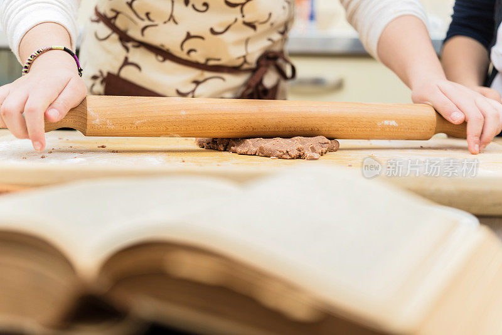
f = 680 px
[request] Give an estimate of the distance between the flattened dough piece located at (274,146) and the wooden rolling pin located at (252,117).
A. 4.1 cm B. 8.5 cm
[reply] A
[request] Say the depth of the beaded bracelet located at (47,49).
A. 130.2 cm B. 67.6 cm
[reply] B
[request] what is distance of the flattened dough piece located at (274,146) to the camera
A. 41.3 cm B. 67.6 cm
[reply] B
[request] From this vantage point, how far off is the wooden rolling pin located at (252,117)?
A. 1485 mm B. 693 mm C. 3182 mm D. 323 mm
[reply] B
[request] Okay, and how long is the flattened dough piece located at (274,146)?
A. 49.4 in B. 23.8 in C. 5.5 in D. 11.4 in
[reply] C
